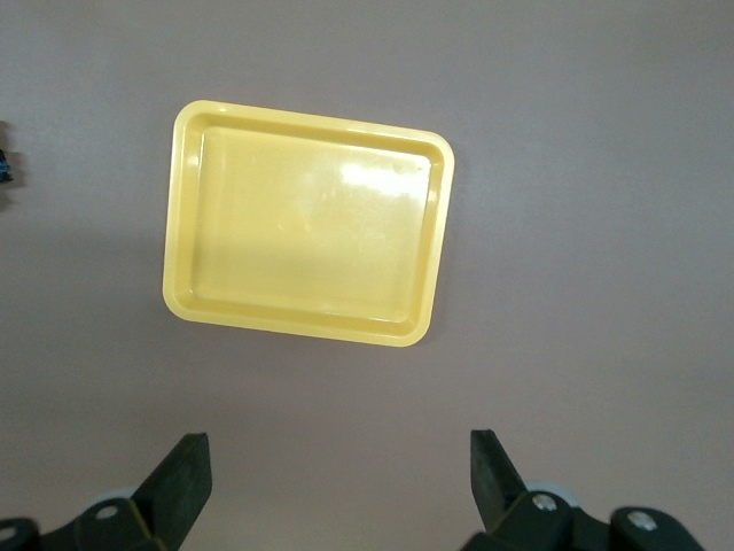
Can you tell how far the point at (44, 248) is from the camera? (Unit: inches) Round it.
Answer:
22
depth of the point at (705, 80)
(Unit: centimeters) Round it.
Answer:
54
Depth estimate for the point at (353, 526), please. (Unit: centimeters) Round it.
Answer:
62
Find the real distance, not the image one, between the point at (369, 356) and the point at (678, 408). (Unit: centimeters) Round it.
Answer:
43
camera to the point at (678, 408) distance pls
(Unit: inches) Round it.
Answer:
24
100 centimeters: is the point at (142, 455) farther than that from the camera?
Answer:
no
